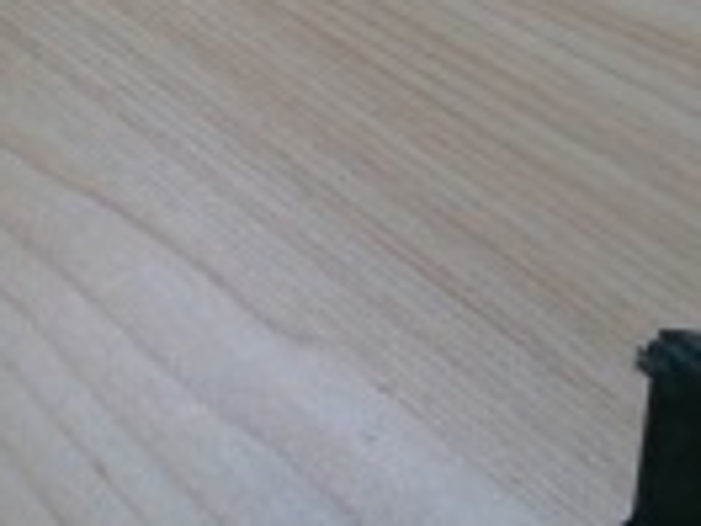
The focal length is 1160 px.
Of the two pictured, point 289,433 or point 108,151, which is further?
point 108,151

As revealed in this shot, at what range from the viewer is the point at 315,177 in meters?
0.183

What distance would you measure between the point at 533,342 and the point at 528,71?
0.168 ft

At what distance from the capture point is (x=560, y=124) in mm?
188

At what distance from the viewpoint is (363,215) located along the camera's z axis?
179 millimetres

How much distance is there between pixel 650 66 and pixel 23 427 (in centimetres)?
11.4

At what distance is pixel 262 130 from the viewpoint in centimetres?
18.9

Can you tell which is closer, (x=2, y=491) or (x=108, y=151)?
(x=2, y=491)

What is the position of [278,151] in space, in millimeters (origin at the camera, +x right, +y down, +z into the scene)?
(-12, -18, 186)

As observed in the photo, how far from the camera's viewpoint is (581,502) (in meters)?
0.152

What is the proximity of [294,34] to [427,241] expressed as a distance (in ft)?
0.159

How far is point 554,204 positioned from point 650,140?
1.9 centimetres

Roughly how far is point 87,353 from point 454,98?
72 millimetres

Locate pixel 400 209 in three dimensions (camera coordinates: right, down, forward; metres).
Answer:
(0.007, -0.008, 0.179)

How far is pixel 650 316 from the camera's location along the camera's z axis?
6.62 inches

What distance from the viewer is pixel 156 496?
0.503 ft

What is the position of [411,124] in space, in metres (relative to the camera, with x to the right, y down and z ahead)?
(0.009, -0.022, 0.189)

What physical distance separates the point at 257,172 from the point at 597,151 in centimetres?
5.2

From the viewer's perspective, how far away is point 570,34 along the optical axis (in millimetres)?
199

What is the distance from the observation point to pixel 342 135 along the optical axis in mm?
188
